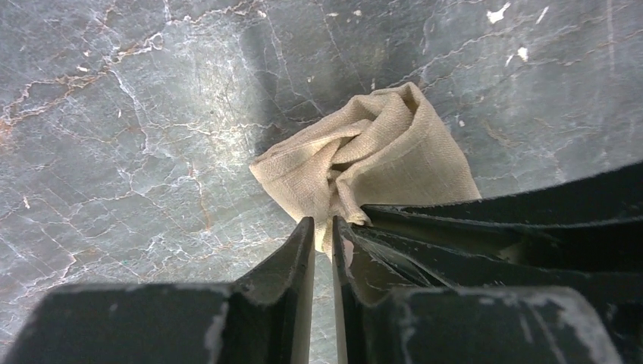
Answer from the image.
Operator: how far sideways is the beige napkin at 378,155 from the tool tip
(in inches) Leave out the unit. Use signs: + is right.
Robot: +1.0
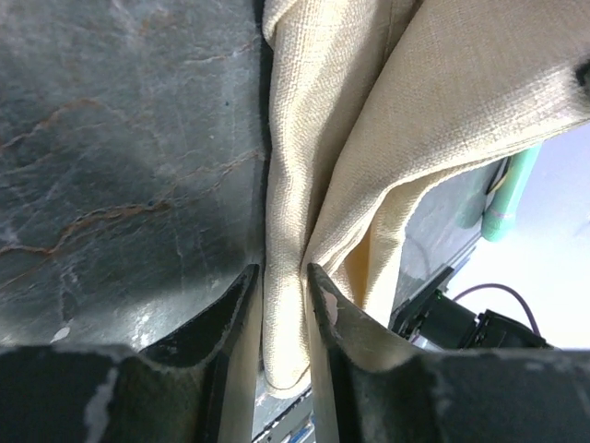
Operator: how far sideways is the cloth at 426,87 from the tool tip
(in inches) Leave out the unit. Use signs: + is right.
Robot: +1.7
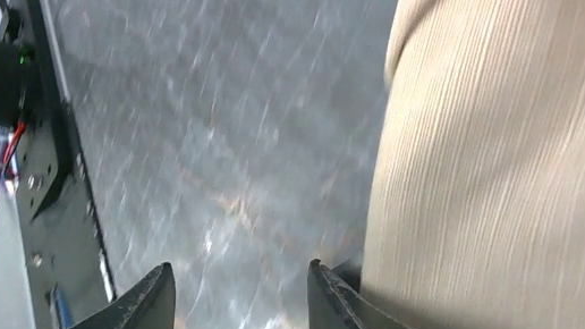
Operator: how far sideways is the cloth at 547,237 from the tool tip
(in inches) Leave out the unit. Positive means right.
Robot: +2.6
